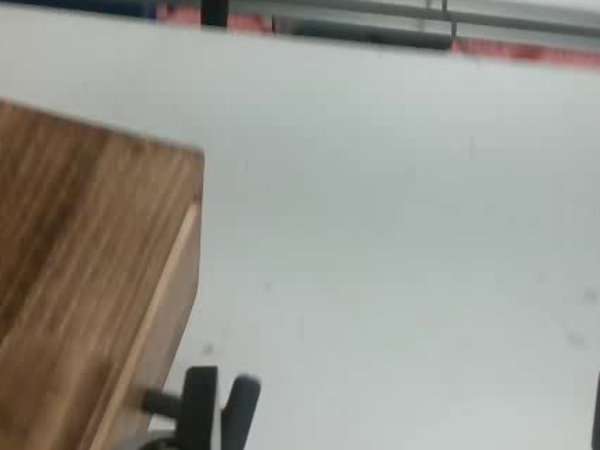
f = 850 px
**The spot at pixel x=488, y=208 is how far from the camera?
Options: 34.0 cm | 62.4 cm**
62.4 cm

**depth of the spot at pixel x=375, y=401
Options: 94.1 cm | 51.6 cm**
51.6 cm

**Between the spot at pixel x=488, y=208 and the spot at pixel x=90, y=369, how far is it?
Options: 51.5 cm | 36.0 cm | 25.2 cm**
36.0 cm

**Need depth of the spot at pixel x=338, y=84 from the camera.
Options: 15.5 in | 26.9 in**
26.9 in

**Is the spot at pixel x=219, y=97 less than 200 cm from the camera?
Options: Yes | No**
Yes

